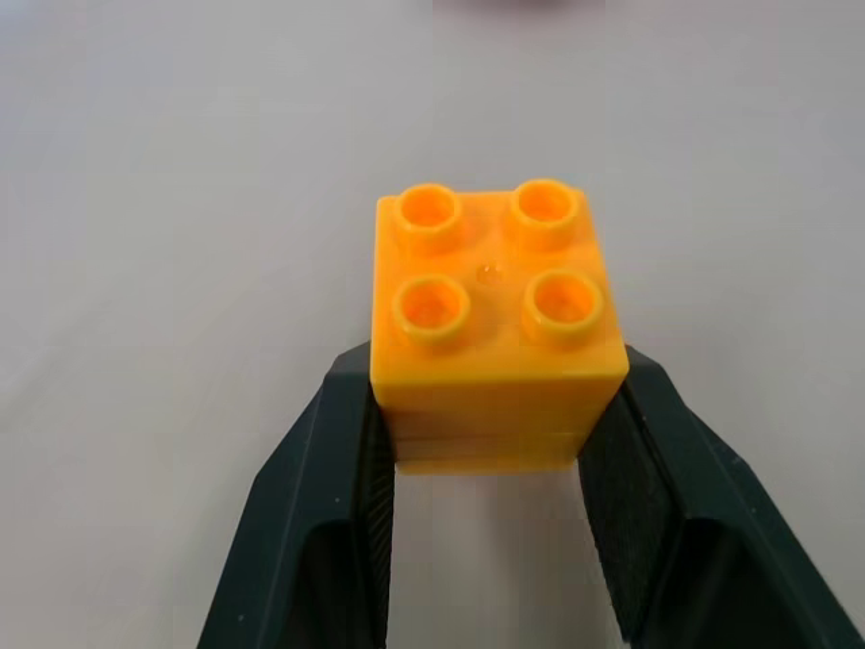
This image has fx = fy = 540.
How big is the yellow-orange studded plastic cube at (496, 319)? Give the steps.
Real size ≈ 4.6 cm
Edge pixels: (491, 193), (503, 471)
Size in the image = √((503 − 491)² + (471 − 193)²) = 278 px
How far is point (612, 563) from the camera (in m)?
0.071
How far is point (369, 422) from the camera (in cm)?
6.9
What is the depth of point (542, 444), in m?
0.084
